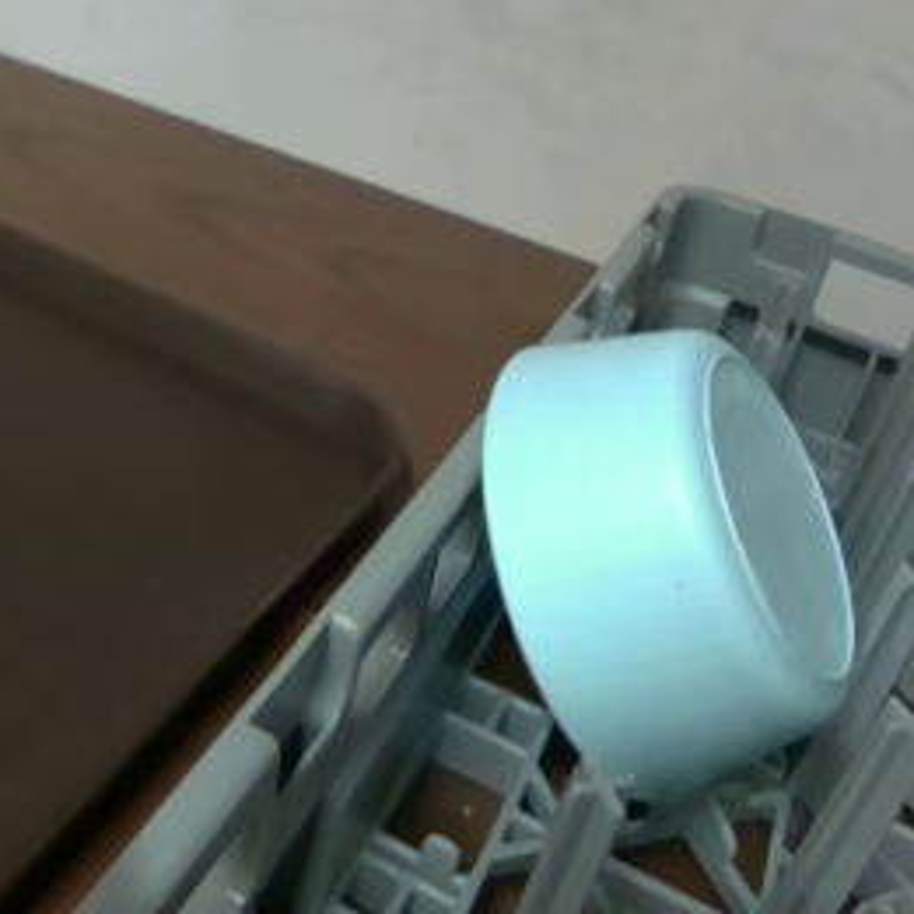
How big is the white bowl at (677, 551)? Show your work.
Real size ≈ 10.7 cm
Opposite edges: (590, 342), (742, 774)
Apparent size = √((742 − 590)² + (774 − 342)²) = 458 px
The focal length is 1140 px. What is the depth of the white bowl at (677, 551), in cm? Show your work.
Distance from the camera = focal length × real size / apparent size = 1140 × 10.7 / 458 = 26.6 cm
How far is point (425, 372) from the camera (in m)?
0.498
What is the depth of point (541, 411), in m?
0.271
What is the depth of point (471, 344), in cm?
52.8
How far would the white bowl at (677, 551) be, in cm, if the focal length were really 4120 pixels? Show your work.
Distance from the camera = focal length × real size / apparent size = 4120 × 10.7 / 458 = 96.3 cm
